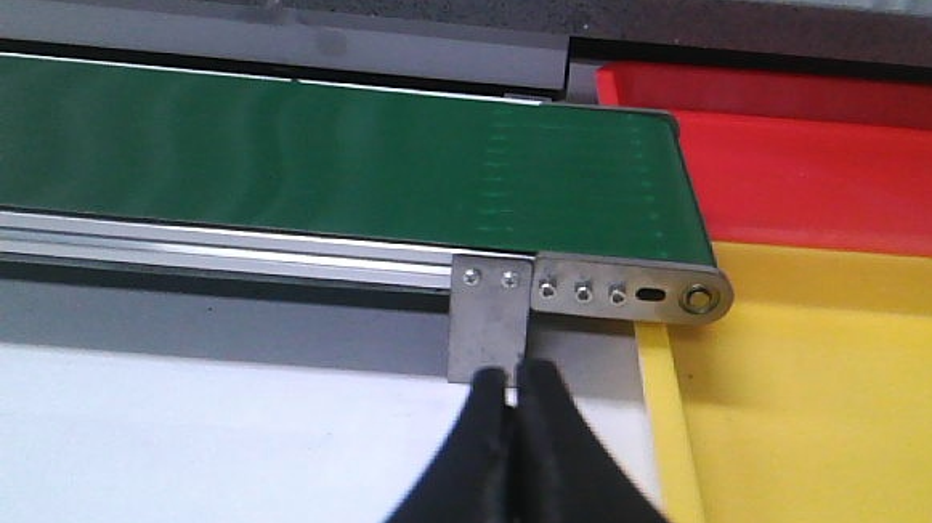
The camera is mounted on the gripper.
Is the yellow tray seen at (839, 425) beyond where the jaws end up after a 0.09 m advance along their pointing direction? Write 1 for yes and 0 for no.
1
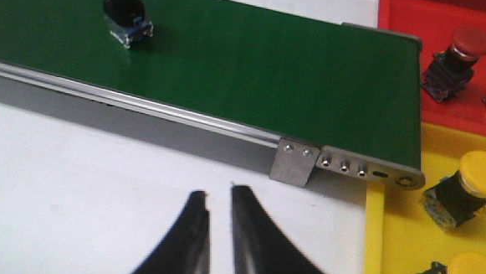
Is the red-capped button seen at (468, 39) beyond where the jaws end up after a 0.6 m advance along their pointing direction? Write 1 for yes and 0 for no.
0
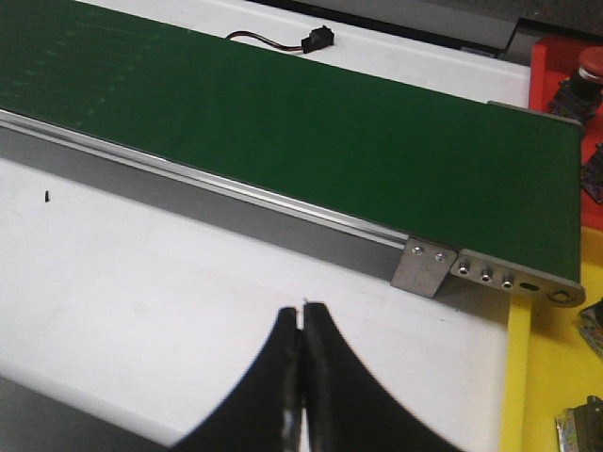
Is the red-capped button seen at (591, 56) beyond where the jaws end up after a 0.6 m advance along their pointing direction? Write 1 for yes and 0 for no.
0
